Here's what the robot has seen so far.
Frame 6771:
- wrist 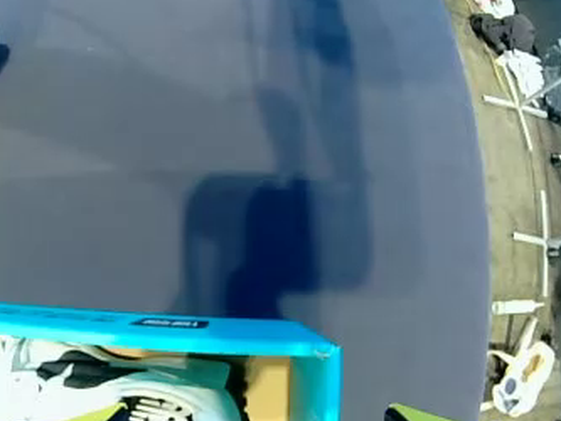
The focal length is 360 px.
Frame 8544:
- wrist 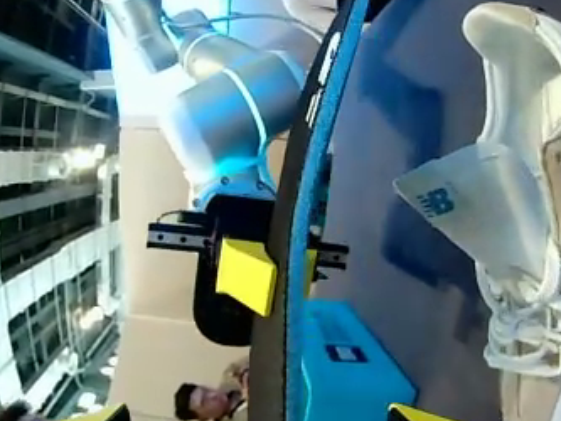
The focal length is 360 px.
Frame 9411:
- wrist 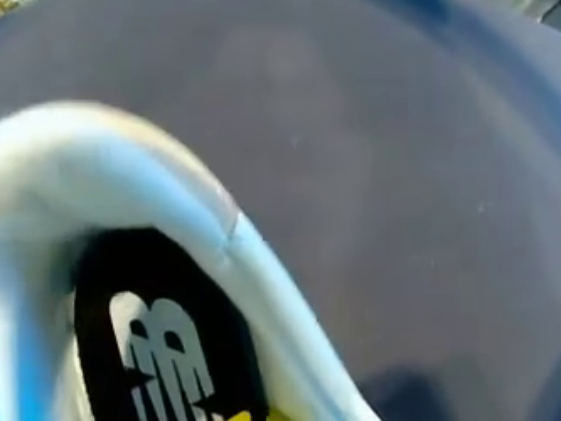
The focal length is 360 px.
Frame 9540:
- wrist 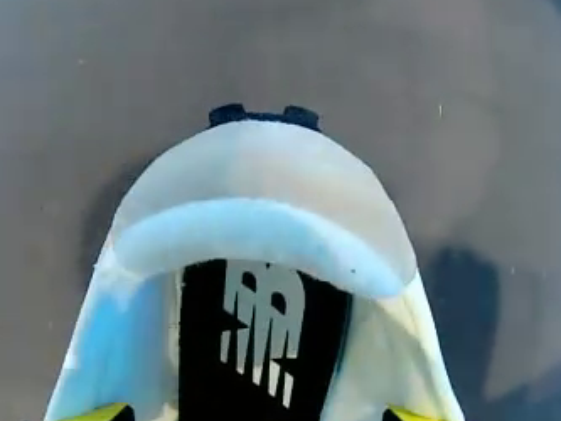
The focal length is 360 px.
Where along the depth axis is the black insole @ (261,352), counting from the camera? About 11.7 centimeters.
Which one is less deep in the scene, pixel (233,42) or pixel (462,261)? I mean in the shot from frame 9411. Pixel (462,261).
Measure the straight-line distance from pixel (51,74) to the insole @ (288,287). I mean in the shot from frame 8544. About 649.1 centimeters.
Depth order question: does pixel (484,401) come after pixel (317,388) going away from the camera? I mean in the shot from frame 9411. Yes.
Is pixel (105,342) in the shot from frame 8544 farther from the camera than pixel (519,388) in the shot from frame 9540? Yes.
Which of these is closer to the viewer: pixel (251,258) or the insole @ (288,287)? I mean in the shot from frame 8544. The insole @ (288,287).
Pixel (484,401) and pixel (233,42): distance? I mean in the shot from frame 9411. About 26.3 centimeters.
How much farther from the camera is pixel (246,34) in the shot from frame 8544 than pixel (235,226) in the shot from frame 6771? 163.0 centimeters.
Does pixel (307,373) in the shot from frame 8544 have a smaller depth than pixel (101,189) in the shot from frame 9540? No.
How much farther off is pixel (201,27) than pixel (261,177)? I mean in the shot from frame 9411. About 4.8 centimeters.
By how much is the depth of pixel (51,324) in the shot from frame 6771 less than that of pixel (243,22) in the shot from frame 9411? 3.9 centimeters.
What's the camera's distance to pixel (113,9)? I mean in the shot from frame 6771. About 39.1 centimeters.
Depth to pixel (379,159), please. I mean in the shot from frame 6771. About 37.9 centimeters.
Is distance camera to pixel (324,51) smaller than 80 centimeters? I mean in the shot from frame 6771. Yes.
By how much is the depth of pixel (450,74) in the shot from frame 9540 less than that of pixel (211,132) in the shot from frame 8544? 19.5 centimeters.
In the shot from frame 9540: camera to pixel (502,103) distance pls About 17.7 centimeters.
